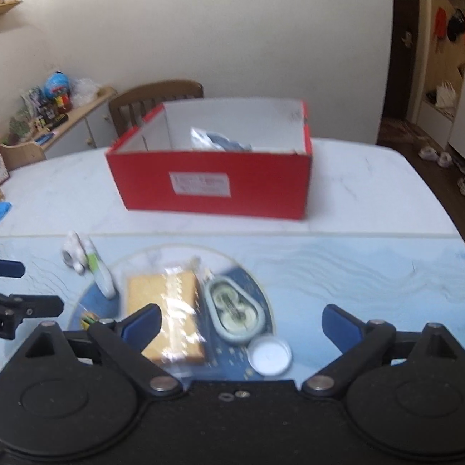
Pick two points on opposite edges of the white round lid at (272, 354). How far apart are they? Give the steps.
True size ≈ 4.2 cm
Endpoints: (248, 362), (291, 349)
Size in the image = √((291 − 248)² + (362 − 349)²) = 45 px
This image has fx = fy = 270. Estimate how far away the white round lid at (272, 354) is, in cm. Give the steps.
Distance = focal length × true size ÷ size in the image = 270 × 4.2 ÷ 45 = 25.2 cm
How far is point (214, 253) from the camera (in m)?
0.340
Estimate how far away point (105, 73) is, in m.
0.961
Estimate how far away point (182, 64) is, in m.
0.972
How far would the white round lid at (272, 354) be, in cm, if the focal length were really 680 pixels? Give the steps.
Distance = focal length × true size ÷ size in the image = 680 × 4.2 ÷ 45 = 63.5 cm
